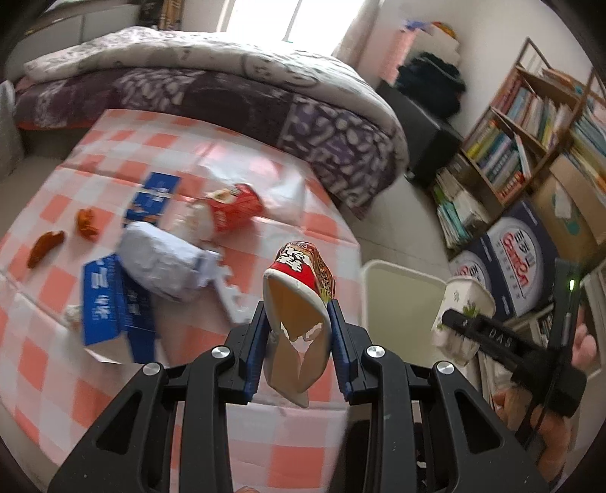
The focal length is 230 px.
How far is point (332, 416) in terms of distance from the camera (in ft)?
0.715

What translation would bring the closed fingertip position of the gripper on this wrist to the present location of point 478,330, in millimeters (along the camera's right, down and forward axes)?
(156, 33, 18)

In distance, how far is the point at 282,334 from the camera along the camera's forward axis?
0.311 feet

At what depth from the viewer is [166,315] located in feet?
0.745

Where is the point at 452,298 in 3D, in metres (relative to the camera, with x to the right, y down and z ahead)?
(0.170, 0.052, 0.214)

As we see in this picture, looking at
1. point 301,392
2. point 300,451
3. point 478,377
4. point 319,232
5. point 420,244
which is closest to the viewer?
point 301,392

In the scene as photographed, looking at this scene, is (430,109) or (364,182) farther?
(430,109)

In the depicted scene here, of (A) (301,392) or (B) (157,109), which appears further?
(B) (157,109)

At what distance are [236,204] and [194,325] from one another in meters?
0.156

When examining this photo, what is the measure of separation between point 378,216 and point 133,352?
3.063 feet

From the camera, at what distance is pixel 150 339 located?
17.9cm

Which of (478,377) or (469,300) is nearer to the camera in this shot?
(469,300)

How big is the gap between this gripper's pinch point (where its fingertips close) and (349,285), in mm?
214

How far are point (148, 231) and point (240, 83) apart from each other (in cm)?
47.1

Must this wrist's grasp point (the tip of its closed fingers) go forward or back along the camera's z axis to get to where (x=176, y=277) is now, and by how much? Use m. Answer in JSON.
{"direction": "forward", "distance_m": 0.057}

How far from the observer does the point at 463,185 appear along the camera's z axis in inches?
37.71

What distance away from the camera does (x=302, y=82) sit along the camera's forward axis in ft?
1.574

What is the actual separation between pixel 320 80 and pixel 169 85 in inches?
15.46

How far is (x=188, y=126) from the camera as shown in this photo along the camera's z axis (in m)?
0.437

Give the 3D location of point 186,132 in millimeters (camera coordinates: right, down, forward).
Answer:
(-244, -260, 418)

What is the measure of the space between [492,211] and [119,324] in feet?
4.590

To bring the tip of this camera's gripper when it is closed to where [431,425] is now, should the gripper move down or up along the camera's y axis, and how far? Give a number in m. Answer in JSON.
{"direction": "down", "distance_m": 0.020}

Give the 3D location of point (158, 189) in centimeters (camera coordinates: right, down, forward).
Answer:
(-21.0, -9.4, 29.6)

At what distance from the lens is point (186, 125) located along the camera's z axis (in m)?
0.438

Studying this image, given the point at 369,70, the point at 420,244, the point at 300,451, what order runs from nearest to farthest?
the point at 300,451 < the point at 420,244 < the point at 369,70

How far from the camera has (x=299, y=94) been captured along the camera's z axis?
488 millimetres

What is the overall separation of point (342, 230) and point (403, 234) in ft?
2.100
